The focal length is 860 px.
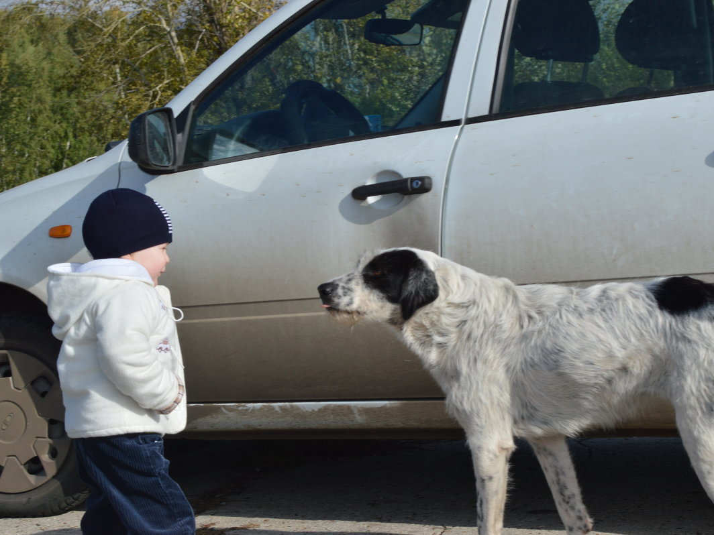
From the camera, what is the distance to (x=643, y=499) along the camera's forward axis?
390 centimetres

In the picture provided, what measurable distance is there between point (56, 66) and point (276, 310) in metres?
13.3

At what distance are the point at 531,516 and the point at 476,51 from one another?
1.99 metres

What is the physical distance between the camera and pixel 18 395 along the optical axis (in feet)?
12.5

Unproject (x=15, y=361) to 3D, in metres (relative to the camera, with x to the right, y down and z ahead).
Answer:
(-1.53, 0.42, 3.81)

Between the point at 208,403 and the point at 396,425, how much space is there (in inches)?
34.3

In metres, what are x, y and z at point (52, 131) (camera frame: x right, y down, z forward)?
(-5.09, -2.28, 14.23)

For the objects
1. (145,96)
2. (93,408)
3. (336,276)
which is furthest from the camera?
(145,96)

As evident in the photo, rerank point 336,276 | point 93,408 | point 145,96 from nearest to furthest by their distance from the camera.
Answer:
point 93,408 → point 336,276 → point 145,96

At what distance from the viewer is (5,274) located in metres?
3.78

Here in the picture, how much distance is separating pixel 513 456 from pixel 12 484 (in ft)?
8.54

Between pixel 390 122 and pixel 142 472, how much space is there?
1.72m

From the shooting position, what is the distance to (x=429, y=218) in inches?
127

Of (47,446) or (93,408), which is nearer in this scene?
(93,408)

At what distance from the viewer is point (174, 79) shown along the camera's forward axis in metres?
12.6

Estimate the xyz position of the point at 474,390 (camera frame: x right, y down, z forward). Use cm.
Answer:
(40, 42, 294)

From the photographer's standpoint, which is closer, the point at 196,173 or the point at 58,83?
the point at 196,173

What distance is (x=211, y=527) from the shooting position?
148 inches

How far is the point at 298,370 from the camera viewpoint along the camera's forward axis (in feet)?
11.6

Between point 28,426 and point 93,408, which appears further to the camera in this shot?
point 28,426

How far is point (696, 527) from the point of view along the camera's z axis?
347 centimetres

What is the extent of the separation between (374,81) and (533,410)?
60.5 inches

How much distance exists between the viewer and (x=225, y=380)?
3.67 m
